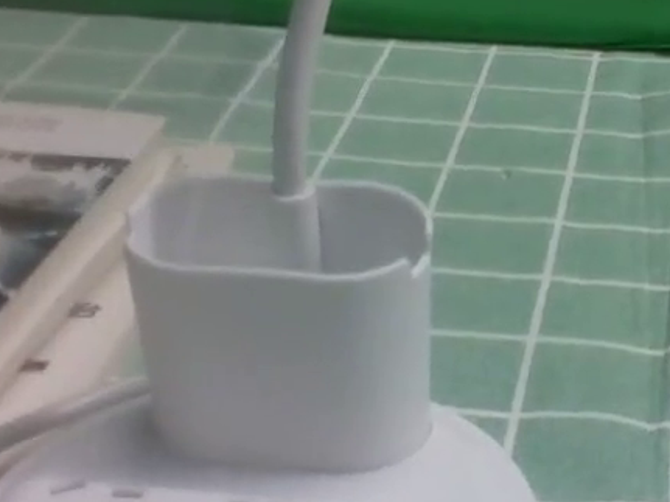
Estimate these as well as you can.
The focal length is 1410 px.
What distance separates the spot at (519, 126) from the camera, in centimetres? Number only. 57.6
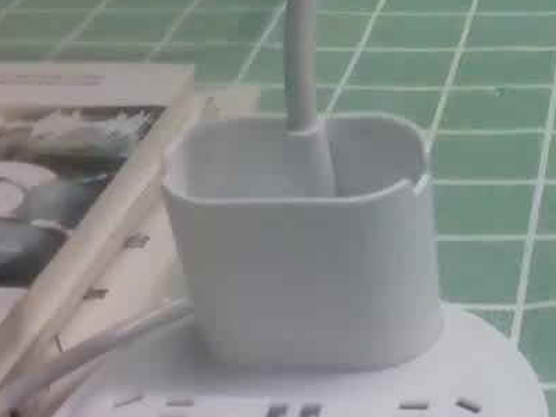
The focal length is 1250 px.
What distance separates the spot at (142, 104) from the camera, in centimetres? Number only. 48.8
